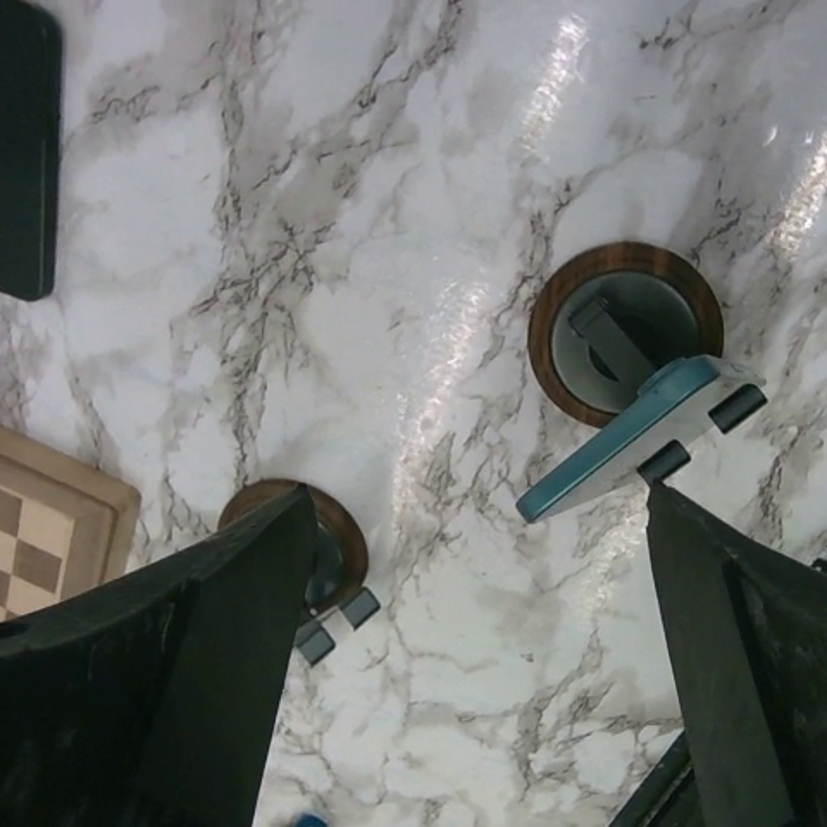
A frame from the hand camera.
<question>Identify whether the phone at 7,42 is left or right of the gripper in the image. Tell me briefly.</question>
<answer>It's left for the phone at 7,42.</answer>
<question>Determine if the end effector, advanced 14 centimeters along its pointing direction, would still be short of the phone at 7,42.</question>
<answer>yes</answer>
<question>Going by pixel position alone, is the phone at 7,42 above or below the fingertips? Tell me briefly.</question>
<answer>The phone at 7,42 appears above the fingertips in the image.</answer>
